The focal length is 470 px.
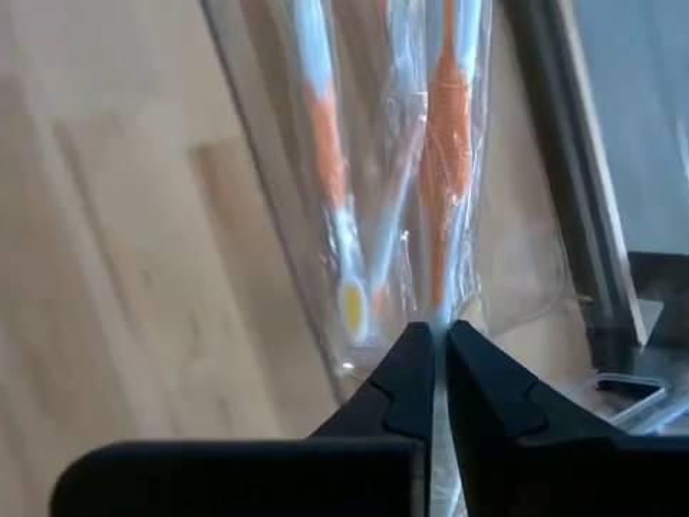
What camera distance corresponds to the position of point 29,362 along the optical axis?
208mm

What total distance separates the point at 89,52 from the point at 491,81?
19.1cm

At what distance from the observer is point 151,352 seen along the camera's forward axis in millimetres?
217

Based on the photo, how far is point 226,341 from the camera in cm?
22.3

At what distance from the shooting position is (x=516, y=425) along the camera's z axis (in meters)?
0.058

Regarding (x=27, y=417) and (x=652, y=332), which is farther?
(x=652, y=332)

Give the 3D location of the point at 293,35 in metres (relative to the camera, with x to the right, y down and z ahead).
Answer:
(-0.023, -0.105, 0.223)

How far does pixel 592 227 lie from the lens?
0.818ft

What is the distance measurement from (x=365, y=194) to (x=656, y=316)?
187mm

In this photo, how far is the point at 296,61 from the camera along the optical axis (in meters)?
0.223

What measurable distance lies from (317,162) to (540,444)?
0.625 ft

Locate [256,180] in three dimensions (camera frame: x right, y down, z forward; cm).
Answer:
(-4.0, -3.7, 22.4)

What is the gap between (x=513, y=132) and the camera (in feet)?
0.812

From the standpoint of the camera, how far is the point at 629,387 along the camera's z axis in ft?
0.821

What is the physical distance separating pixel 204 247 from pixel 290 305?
0.047 m

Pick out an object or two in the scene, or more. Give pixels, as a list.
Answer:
- wrapped orange-handled toothbrush (442, 144)

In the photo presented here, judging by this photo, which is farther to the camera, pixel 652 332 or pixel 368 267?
pixel 652 332
